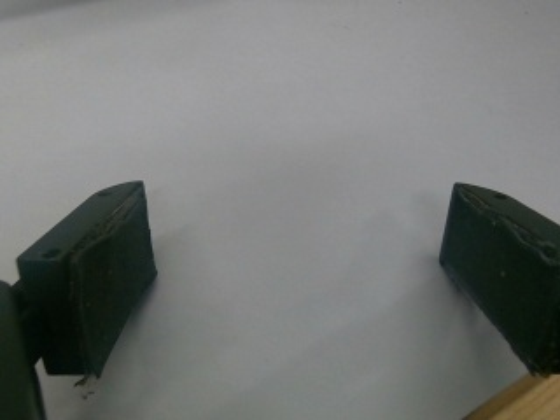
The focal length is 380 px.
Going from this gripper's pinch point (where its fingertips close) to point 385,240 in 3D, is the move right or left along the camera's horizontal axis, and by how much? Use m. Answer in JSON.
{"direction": "right", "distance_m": 0.023}

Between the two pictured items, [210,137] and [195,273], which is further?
[210,137]

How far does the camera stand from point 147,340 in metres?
0.093

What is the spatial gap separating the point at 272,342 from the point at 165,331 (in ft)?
0.088

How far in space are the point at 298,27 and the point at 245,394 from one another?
152 mm

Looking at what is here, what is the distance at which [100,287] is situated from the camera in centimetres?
6.8

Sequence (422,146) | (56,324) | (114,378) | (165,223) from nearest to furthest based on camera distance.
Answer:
(56,324), (114,378), (165,223), (422,146)

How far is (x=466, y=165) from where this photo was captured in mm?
129

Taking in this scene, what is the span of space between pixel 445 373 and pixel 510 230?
42 mm

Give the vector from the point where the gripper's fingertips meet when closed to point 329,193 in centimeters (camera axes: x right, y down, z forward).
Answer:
(0.8, -0.7, 0.8)

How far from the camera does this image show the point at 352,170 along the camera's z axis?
0.412 ft

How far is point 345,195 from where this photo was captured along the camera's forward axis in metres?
0.120

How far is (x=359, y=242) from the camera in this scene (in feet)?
0.362

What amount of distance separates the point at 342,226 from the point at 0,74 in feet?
0.476

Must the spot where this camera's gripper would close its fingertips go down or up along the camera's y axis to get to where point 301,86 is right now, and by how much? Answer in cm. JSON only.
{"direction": "up", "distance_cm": 5.0}

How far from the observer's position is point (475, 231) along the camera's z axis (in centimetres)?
8.0

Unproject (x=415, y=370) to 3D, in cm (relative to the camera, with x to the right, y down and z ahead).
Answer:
(3.3, 3.9, 9.2)

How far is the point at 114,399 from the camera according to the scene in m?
0.085

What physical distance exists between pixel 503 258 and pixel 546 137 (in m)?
0.093

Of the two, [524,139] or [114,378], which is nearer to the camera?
[114,378]

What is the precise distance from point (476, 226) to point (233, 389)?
6.5 cm

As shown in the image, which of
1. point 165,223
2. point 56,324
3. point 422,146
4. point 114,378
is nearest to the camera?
point 56,324

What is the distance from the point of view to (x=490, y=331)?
9.7 cm

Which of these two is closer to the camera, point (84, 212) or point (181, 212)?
point (84, 212)

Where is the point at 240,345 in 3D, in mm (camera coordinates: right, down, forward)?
(-10, 33, 93)

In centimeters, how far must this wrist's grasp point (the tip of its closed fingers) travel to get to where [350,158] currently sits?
3.0

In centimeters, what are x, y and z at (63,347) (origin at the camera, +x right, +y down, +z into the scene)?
(-3.6, 2.3, 6.2)
